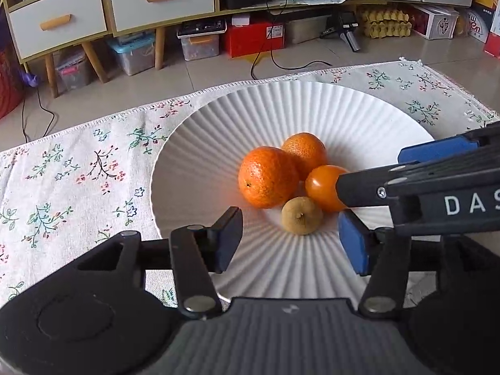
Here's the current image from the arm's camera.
* **the large orange at <269, 179> grip opening:** 40 mm
* **range the smaller orange tomato at <321, 181> to the white ribbed plate at <364, 131>:** 79 mm
* **the white ribbed plate at <364, 131> distance from viewpoint:** 256 mm
